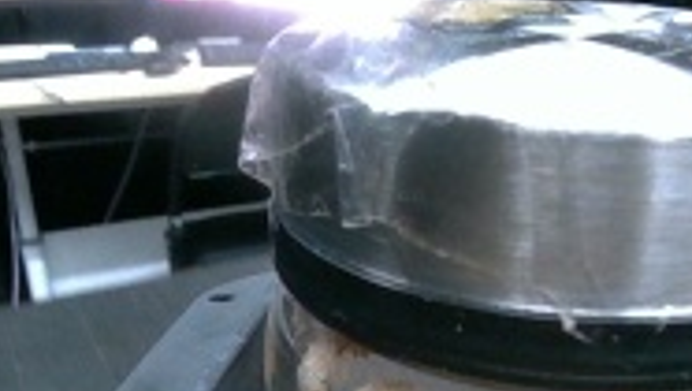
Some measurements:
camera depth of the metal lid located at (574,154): 0.06 m.
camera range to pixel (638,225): 0.06 m.
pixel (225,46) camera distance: 1.69 m.
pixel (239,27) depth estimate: 1.83 m.
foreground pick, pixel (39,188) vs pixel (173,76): Pixel (173,76).
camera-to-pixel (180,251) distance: 1.49 m.
